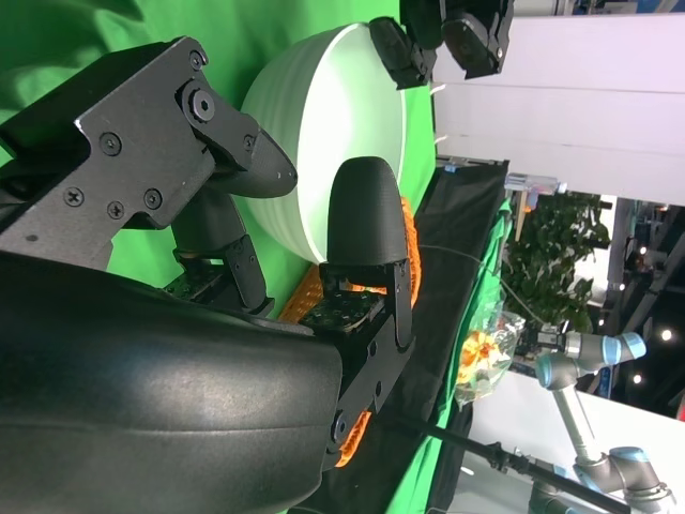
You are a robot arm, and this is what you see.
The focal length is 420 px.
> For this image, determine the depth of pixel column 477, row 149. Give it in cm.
about 301.5 cm
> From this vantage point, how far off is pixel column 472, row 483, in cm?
about 162.0 cm
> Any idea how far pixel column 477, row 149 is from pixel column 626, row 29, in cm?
about 111.7 cm
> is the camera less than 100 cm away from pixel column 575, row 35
no
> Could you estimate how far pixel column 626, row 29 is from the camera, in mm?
about 2056 mm
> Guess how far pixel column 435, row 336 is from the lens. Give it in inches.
about 41.6 in
